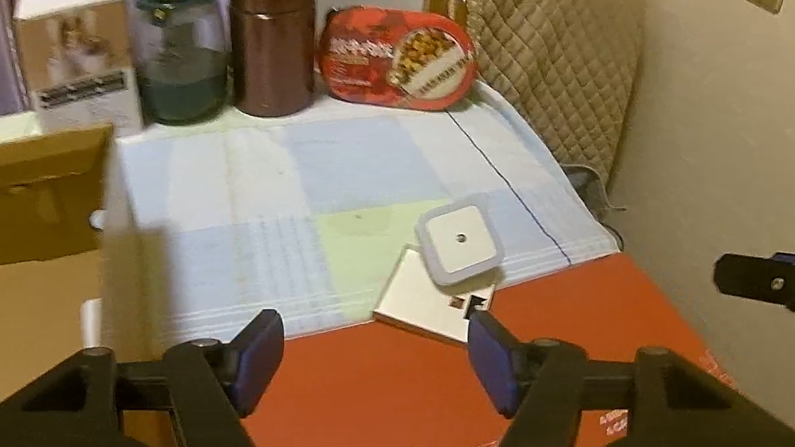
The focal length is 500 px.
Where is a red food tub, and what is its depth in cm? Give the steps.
Pixel: (397, 57)
Endpoints: (317, 48), (476, 67)
Size in pixels = √((476 - 317)² + (67 - 48)²) = 160 px
True size ≈ 21.2 cm
Distance from the camera = focal length · true size / size in pixels = 500 · 21.2 / 160 = 66.2 cm
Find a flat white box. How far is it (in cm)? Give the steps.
Pixel: (432, 305)
Endpoints: (388, 281), (485, 309)
Size in pixels = √((485 - 388)² + (309 - 281)²) = 101 px
True size ≈ 8.4 cm
Distance from the camera = focal length · true size / size in pixels = 500 · 8.4 / 101 = 41.6 cm
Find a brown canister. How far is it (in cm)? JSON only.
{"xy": [274, 34], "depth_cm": 56.6}
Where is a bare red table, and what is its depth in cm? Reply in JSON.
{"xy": [391, 395], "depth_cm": 33.7}
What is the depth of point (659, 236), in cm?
95.0
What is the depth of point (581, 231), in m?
0.495
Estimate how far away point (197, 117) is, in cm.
59.2
